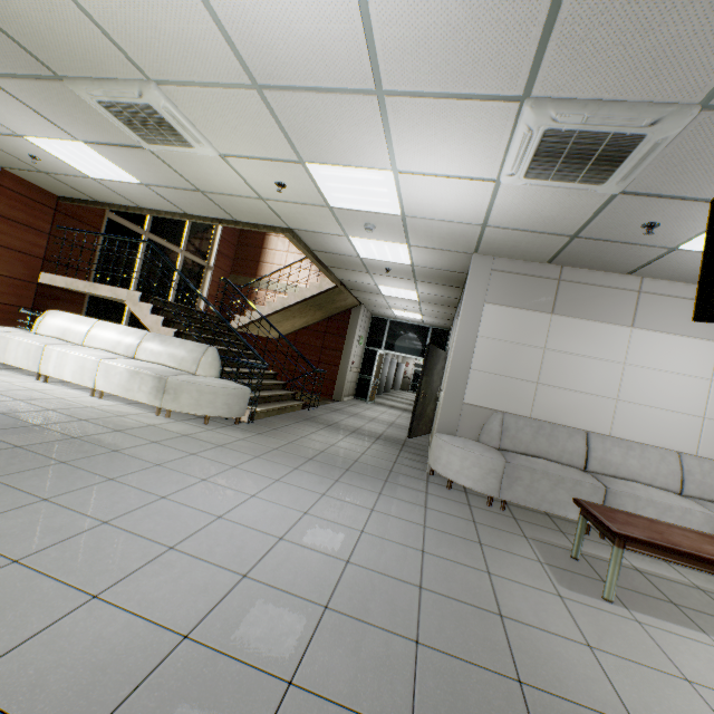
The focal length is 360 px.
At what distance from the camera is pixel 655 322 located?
4.76 m

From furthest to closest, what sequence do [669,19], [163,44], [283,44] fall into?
1. [163,44]
2. [283,44]
3. [669,19]

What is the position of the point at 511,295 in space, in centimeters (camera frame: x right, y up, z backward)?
(224, 90, -516)

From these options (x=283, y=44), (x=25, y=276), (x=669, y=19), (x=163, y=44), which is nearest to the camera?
(x=669, y=19)

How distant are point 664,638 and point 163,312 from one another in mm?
7437

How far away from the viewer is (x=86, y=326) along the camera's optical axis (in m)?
6.20

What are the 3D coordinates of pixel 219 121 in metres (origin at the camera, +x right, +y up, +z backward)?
(-1.30, 2.23, -3.38)

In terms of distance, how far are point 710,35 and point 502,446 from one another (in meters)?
4.12

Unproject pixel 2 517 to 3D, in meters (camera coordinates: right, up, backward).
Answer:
(-2.09, -0.94, -2.10)

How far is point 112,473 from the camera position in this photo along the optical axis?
2.97 metres

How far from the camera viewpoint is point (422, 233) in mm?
4969

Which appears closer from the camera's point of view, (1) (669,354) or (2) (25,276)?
(1) (669,354)

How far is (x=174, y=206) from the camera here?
6152 mm

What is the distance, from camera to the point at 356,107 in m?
2.80

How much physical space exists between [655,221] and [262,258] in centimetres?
1135

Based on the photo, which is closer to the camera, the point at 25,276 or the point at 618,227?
the point at 618,227

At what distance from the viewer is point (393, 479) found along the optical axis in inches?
178

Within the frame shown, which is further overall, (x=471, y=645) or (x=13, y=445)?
(x=13, y=445)

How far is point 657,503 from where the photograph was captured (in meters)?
3.87

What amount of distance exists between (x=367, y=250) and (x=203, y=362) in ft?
10.8

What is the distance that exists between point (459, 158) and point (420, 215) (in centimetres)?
129

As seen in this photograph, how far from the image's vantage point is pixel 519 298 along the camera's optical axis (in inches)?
202

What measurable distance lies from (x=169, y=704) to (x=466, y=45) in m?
3.44
